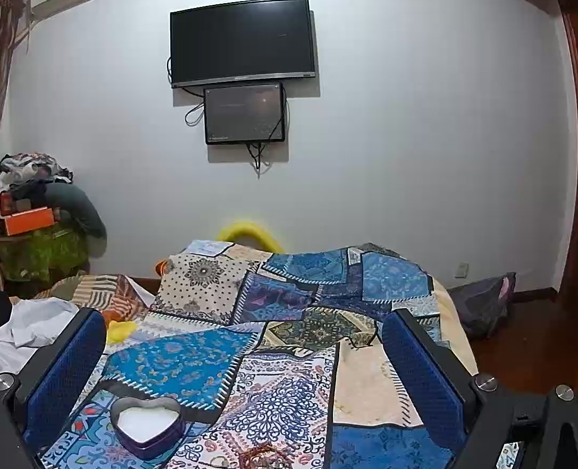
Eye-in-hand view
How much distance separates the camera from the point at column 287, row 62? Measure in m. Just the number.
1.44

Which one is farther, camera-wise: the point at column 151, row 252 or the point at column 363, row 274?
point at column 151, row 252

how far away is the point at column 197, row 261 from the camera in this shot
Measure in m. Just the number.
0.89

Range to the point at column 250, row 85? Measure in m. Just the number.
1.47

